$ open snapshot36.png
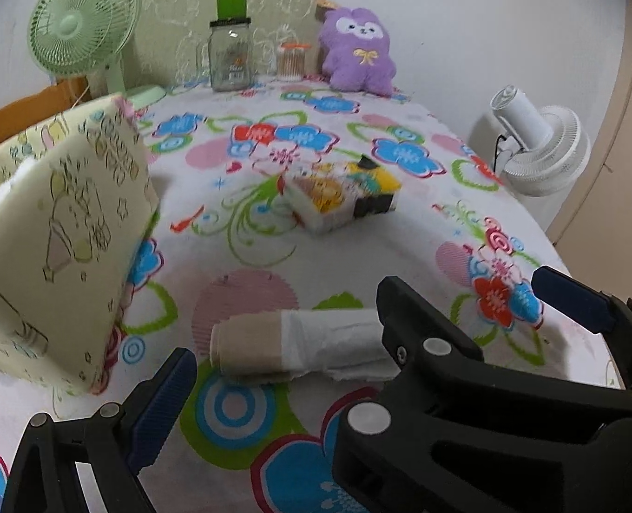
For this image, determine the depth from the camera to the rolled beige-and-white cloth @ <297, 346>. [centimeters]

12.3

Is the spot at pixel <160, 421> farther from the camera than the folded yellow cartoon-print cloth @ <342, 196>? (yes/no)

No.

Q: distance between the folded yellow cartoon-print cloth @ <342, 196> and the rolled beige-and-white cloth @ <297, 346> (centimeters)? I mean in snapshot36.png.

10.2

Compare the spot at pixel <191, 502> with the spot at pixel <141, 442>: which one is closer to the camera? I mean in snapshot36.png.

spot at pixel <141, 442>

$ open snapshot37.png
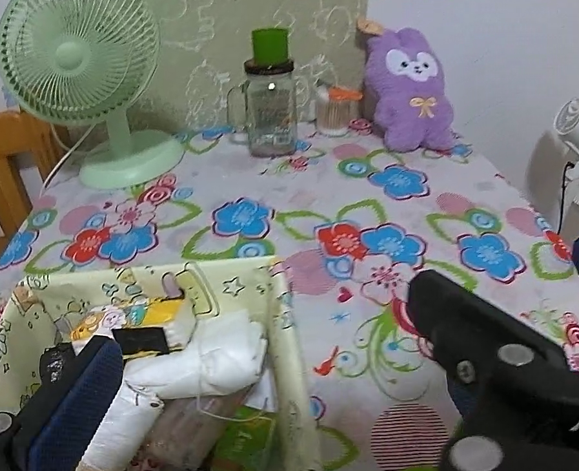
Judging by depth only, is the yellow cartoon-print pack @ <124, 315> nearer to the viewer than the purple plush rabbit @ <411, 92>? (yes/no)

Yes.

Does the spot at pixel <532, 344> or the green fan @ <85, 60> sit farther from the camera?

green fan @ <85, 60>

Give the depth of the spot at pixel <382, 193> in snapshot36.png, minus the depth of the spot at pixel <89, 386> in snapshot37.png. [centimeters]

10.4

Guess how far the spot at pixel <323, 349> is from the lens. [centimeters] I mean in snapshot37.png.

32.1

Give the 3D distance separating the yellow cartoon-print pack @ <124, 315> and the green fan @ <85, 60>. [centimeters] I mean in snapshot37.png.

32.8

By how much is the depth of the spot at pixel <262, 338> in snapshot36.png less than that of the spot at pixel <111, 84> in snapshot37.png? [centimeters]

30.0

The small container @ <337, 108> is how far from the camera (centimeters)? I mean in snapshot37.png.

62.1

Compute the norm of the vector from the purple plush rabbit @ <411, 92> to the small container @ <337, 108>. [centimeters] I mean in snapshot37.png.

12.4

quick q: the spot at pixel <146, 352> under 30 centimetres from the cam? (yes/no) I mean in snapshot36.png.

Yes.

